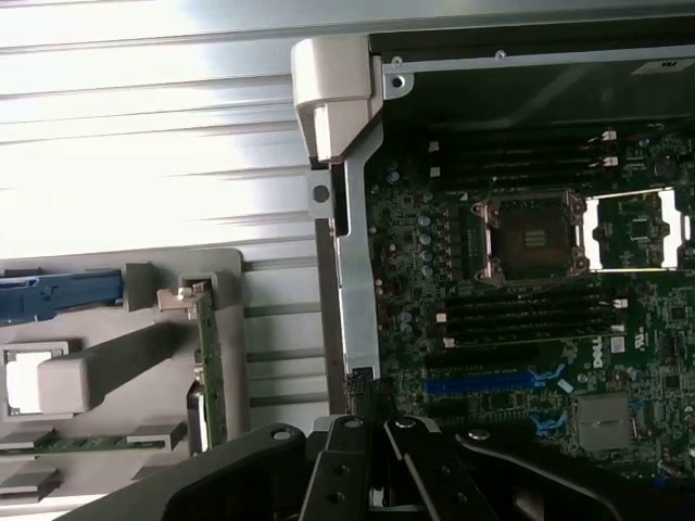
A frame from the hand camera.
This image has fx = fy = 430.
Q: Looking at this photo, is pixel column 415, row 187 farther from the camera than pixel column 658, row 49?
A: Yes
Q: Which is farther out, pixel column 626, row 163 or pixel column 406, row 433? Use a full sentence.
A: Between pixel column 626, row 163 and pixel column 406, row 433, the more distant from the lens is pixel column 626, row 163.
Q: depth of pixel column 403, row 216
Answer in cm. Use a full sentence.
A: In camera coordinates, pixel column 403, row 216 has a depth of 35.1 cm.
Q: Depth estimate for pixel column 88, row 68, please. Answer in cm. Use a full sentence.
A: The distance between the lens and pixel column 88, row 68 is 36.3 cm.
